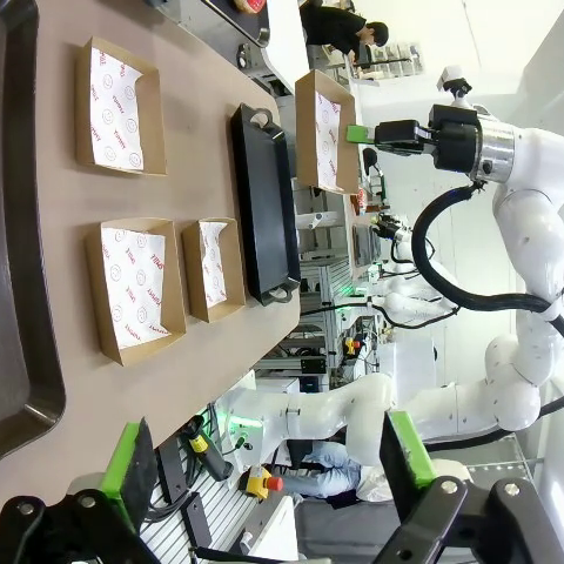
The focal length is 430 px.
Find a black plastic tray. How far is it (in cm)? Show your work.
Pixel: (260, 153)
Endpoints: (256, 109), (276, 301)
Size in the image = √((276 − 256)² + (301 − 109)²) = 193 px
Physical size ≈ 41.5 cm
Depth = focal length × physical size / size in the image = 430 × 41.5 / 193 = 92.5 cm
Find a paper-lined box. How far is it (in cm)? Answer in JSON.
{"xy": [119, 106], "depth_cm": 45.1}
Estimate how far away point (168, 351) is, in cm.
52.7
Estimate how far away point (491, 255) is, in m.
3.931
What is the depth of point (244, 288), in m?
0.780
